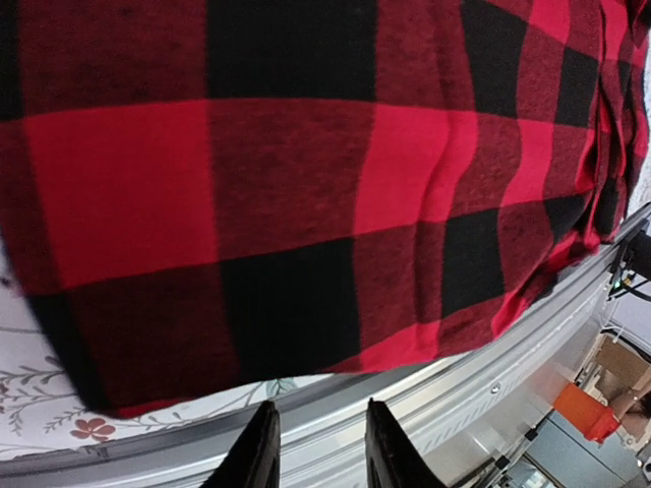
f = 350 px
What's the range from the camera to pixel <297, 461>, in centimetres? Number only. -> 14.7
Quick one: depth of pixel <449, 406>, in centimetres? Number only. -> 20.6
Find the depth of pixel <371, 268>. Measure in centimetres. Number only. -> 10.6
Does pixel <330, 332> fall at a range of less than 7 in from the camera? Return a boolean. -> True
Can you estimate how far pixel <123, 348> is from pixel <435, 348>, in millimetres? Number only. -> 116
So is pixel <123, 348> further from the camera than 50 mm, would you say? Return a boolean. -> True
